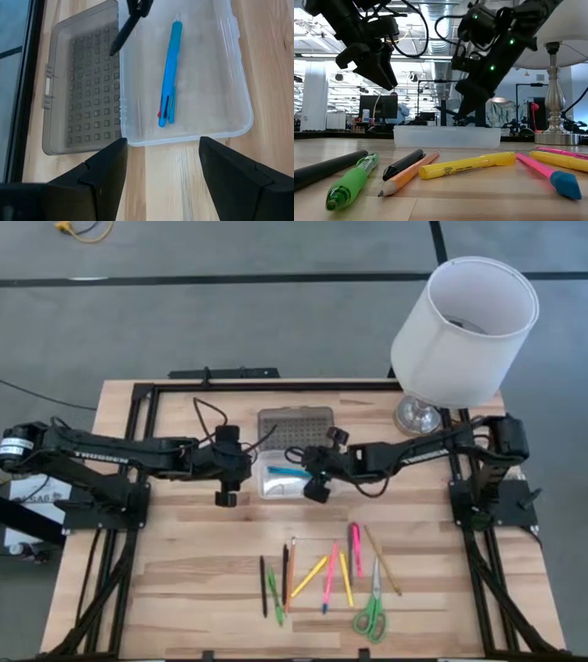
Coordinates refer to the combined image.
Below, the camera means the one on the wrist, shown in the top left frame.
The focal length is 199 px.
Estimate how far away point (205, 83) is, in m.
0.233
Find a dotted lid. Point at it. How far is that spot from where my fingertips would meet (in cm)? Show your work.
Where the fingertips would meet: pixel (165, 147), depth ≈ 11.0 cm
Dotted lid: pixel (81, 92), depth ≈ 30.8 cm
Ahead = object depth - fingertip depth = 30.8 - 11.0 = 19.8 cm
Right of the fingertips ≈ -11.1 cm
Down from the fingertips ≈ -5.1 cm
Total distance = √(ahead² + right² + down²) = √(19.8² + (-11.1)² + (-5.1)²) = 23.3 cm
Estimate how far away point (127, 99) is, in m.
0.236
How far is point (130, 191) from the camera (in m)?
0.244
